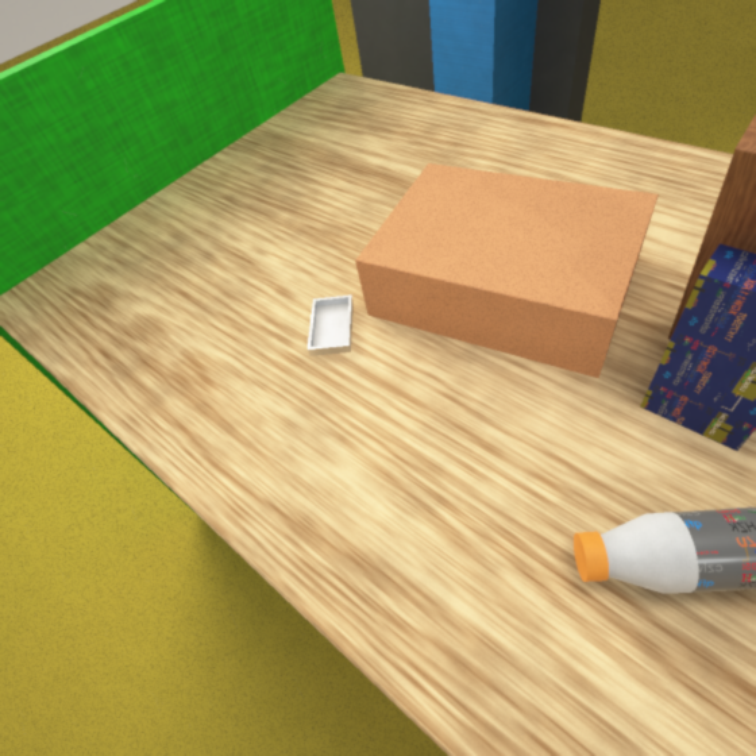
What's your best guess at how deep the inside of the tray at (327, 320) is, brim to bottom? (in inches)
0.3 inches
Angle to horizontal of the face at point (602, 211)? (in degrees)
0°
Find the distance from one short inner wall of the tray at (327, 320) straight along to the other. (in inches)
2.5 inches
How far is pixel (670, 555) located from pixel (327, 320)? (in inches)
14.1 inches
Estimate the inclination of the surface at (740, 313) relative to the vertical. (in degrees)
0°
